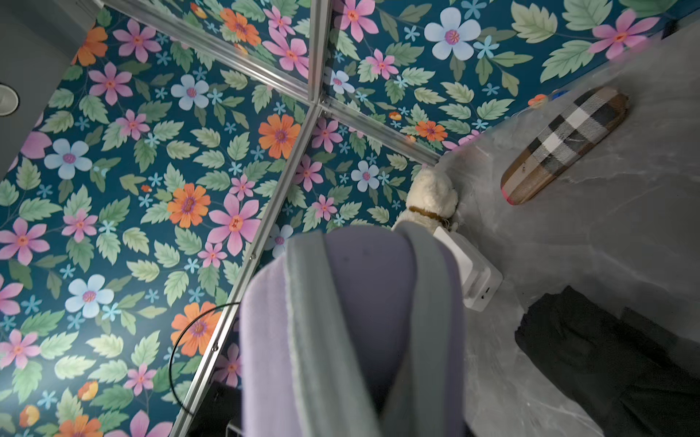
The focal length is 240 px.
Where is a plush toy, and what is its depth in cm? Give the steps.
Pixel: (431, 201)
Opposite edges: (407, 194), (452, 214)
Size in the image = √((452 - 407)² + (214 - 194)²) = 49 px
True size ≈ 10.0 cm
Distance from the camera = focal length · true size / size in the image = 240 · 10.0 / 49 = 49.0 cm
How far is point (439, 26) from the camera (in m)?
0.374
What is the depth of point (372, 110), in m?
0.656
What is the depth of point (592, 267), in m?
0.251
